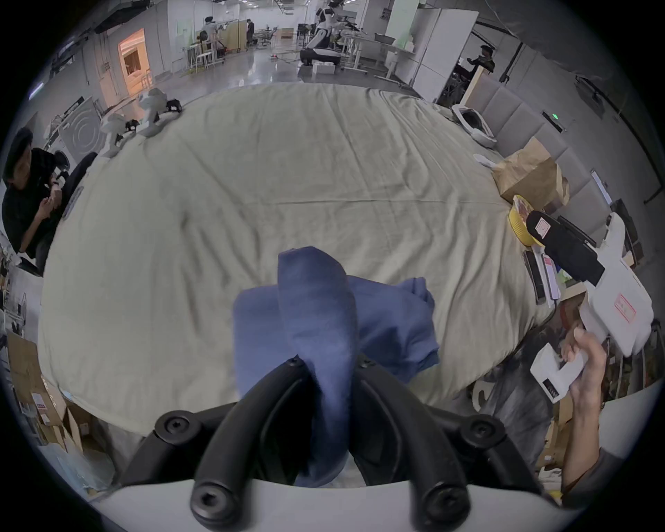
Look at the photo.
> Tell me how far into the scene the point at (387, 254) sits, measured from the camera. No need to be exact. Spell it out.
Thirty centimetres.
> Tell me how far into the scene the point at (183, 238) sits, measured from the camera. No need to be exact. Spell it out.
Twenty-four centimetres.
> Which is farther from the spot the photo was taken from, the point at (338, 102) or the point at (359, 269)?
The point at (338, 102).
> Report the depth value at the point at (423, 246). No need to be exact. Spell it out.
Thirty-two centimetres.
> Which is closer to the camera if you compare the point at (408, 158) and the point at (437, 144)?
The point at (408, 158).
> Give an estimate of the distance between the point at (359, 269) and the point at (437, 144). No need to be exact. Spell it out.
Fifty-four centimetres.
